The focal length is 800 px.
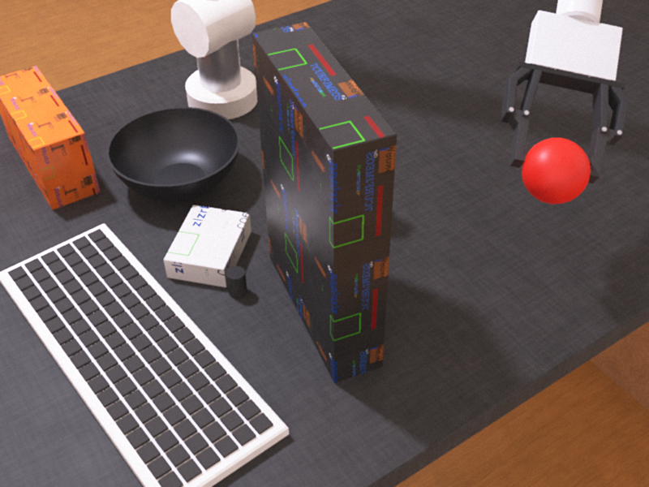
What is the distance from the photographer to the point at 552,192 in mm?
752

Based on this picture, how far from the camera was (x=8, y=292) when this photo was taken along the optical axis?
33.93 inches

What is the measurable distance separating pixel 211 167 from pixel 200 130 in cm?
5.4

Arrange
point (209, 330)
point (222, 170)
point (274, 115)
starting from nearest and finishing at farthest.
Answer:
point (274, 115) → point (209, 330) → point (222, 170)

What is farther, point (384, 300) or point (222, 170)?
point (222, 170)

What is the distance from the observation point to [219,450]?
2.315 feet

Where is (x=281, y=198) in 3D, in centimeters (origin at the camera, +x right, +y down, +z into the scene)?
(-4.1, -4.3, 77.3)

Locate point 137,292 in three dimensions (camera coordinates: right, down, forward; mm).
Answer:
(-197, 52, 845)

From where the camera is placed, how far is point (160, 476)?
2.260ft

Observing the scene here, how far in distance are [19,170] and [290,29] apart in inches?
19.13

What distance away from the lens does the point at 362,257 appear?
673 mm

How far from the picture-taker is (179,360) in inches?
30.64

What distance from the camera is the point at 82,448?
72.8 centimetres

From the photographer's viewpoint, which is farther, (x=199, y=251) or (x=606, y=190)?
(x=606, y=190)

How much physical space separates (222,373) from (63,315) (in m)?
0.187

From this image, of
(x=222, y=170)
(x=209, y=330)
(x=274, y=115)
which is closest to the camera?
(x=274, y=115)

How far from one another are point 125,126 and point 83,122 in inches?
5.30

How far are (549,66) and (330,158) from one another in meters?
0.315

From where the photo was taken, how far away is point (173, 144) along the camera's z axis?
1.034 m

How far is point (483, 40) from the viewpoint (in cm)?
125.2

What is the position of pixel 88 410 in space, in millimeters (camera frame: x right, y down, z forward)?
(-223, 158, 758)

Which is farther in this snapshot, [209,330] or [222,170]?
[222,170]

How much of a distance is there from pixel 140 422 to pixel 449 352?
0.306 meters
